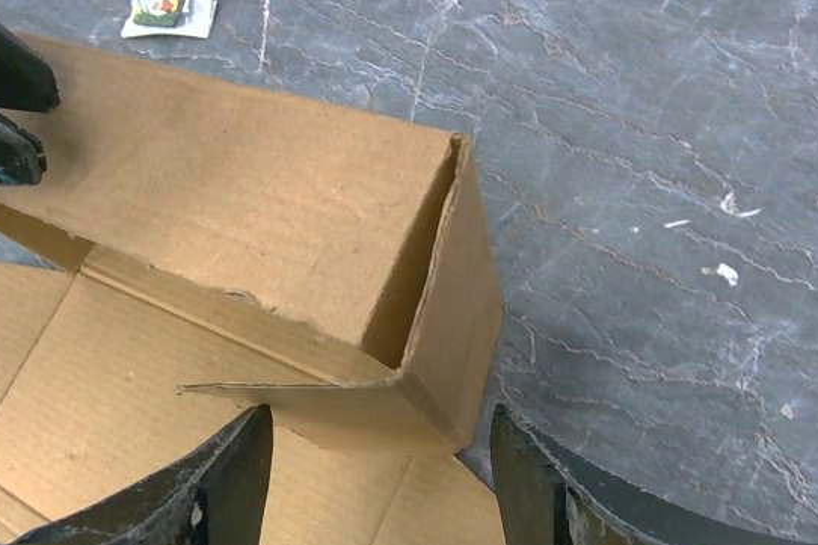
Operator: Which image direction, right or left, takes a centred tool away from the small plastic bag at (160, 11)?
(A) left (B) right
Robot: (B)
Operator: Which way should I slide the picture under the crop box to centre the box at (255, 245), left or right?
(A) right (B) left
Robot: (A)
